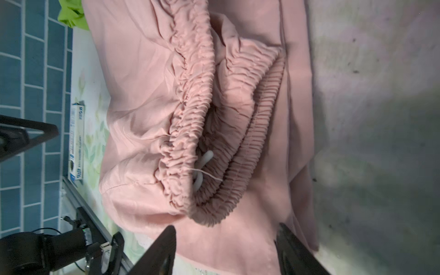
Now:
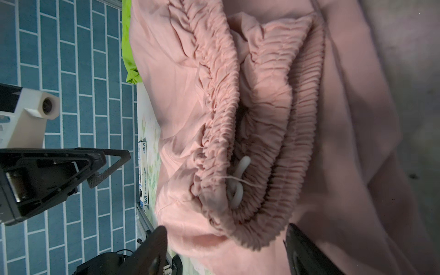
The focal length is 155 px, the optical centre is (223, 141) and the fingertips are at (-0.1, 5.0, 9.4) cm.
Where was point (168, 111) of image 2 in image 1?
[124, 81]
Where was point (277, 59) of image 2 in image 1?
[248, 75]
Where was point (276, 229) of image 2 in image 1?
[227, 211]
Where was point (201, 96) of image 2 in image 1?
[171, 81]
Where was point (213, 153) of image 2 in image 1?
[182, 145]
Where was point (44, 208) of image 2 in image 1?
out of view
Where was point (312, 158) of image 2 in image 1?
[259, 160]
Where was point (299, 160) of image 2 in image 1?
[250, 160]
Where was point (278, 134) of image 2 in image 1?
[238, 137]
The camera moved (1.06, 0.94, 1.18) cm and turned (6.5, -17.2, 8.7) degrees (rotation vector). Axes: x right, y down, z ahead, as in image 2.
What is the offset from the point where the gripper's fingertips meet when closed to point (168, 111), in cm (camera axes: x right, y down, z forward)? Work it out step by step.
In image 1: (124, 81)
Lens distortion: small
Corrected for the turn = (124, 81) rotated by (-6.5, 17.2, -8.7) degrees = (177, 117)
Disparity in x = 177 - 168 = 9 px, too small to triangulate
Depth by eye ≈ 22.8 cm
Right of the camera = (x - centre x) × depth / focal length = (168 - 223) × 22.8 / 155 = -8.1 cm
Down from the camera = (y - centre y) × depth / focal length = (111 - 141) × 22.8 / 155 = -4.4 cm
From the fingertips = (right, down, depth) - fingertips = (-8.1, -4.4, 22.8) - (-0.1, 5.0, 9.4) = (-8.0, -9.4, 13.4) cm
Would the fingertips close on that exact spot? no
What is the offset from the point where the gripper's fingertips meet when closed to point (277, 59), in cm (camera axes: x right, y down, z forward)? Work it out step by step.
In image 1: (248, 75)
Lens distortion: small
Corrected for the turn = (248, 75) rotated by (-6.5, 17.2, -8.7) degrees = (287, 83)
Disparity in y = 83 - 59 = 24 px
Pixels from centre = 83 - 141 = -58 px
Depth = (focal length × move down - pixels from centre × move ahead) / disparity = (155 × 0.94 - (-58) × 1.18) / 24 = (145.7 - (-68.44)) / 24 = 214.14 / 24 = 8.9 cm
Right of the camera ≈ 3.1 cm
Down from the camera ≈ -4.5 cm
From the fingertips = (right, down, depth) - fingertips = (3.1, -4.5, 8.9) - (-0.1, 5.0, 9.4) = (3.2, -9.5, -0.5) cm
Would the fingertips close on that exact spot? no
